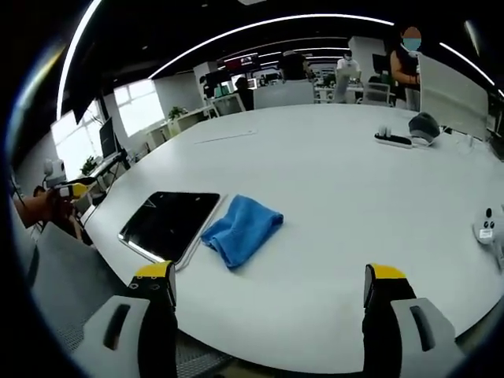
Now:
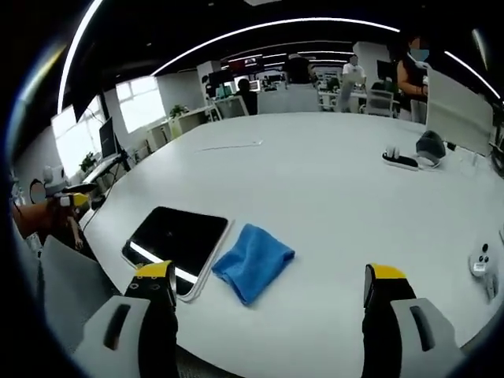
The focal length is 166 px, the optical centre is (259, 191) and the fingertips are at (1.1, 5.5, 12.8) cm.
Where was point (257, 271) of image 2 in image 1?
[245, 234]
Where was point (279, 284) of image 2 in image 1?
[268, 248]
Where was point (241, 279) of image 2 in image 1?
[227, 242]
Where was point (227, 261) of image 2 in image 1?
[216, 229]
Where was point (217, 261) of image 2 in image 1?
[207, 230]
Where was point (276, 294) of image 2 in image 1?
[265, 259]
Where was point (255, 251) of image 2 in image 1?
[244, 215]
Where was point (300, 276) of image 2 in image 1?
[290, 241]
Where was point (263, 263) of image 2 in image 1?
[251, 227]
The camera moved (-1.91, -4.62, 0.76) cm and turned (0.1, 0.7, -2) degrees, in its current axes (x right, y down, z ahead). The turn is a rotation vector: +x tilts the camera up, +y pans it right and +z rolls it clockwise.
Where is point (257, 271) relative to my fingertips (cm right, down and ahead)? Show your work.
Match in image 1: (245, 234)
Lens distortion: too large to triangulate
Depth ≈ 18.8 cm
Right of the camera ≈ -0.2 cm
Down from the camera ≈ 9.8 cm
From the fingertips = (right, down, depth) - fingertips = (-0.2, 9.8, 18.8) - (1.1, 5.5, 12.8) = (-1.3, 4.3, 6.0) cm
Between the fingers? no
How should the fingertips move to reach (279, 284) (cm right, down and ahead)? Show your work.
Match in image 1: (268, 248)
Lens distortion: too large to triangulate
Depth ≈ 18.4 cm
Right of the camera ≈ 2.5 cm
Down from the camera ≈ 11.7 cm
From the fingertips = (right, down, depth) - fingertips = (2.5, 11.7, 18.4) - (1.1, 5.5, 12.8) = (1.4, 6.2, 5.6) cm
Between the fingers? no
